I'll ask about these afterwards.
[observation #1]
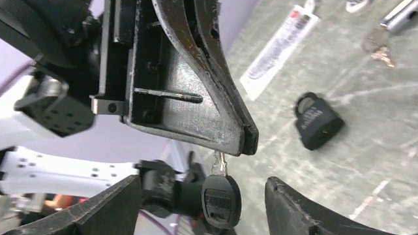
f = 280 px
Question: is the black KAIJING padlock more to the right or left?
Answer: right

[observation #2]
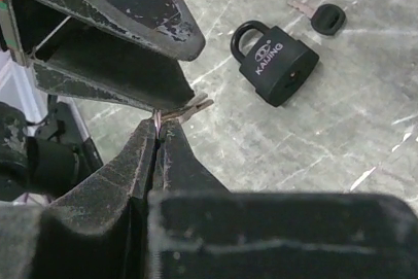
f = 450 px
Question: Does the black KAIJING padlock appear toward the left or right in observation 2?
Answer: right

